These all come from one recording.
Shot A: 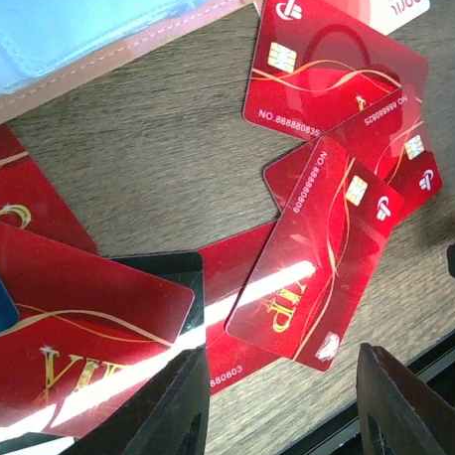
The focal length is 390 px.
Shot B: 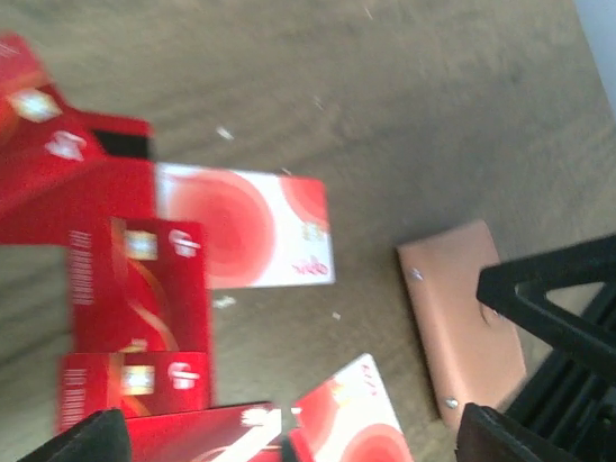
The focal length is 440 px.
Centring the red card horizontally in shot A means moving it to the left.
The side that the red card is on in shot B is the left.
